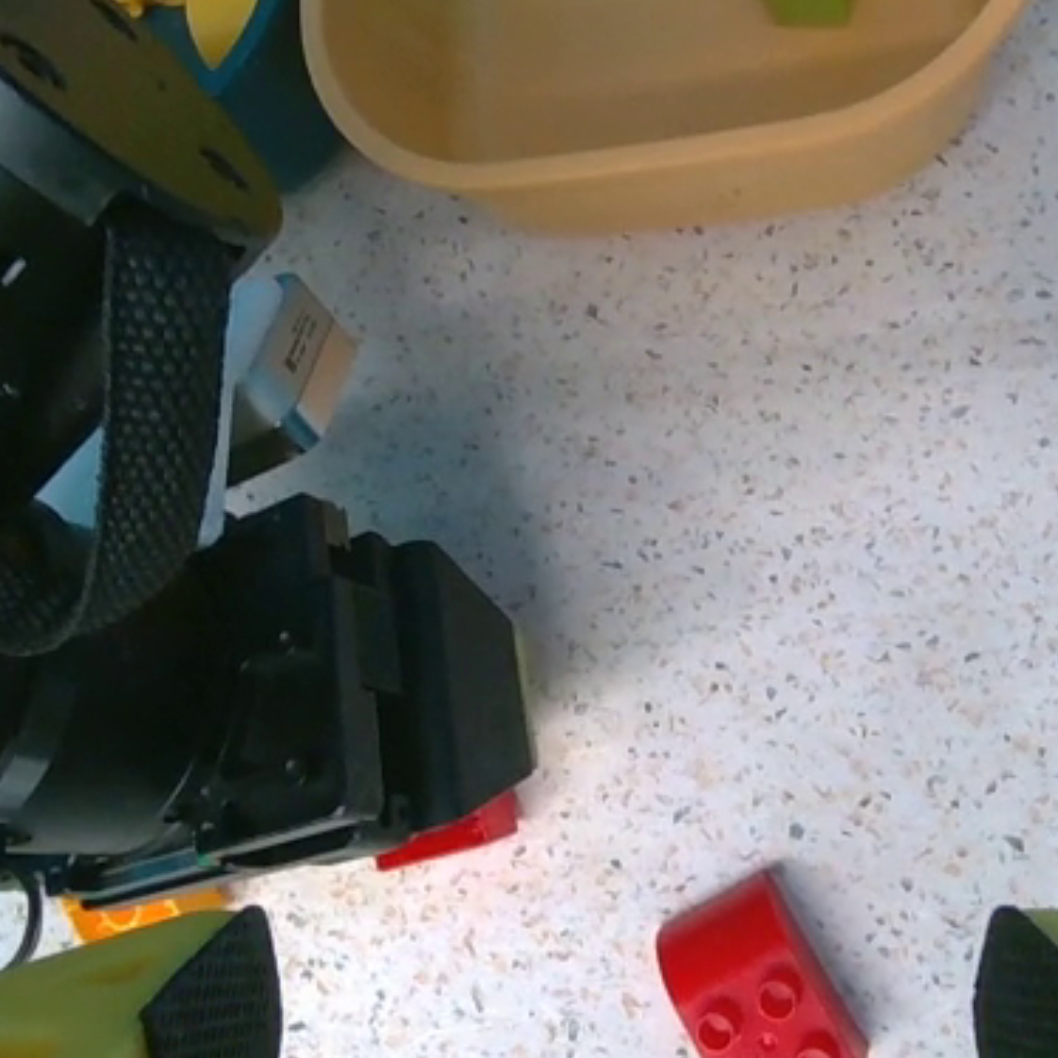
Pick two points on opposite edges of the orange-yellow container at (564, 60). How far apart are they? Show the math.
Actual span ≈ 14.7 cm
Opposite edges: (306, 48), (997, 48)
Span in pixels = 997 - 306 = 691 px
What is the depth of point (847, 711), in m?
0.268
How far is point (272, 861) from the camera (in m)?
0.198
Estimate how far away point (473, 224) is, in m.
0.310
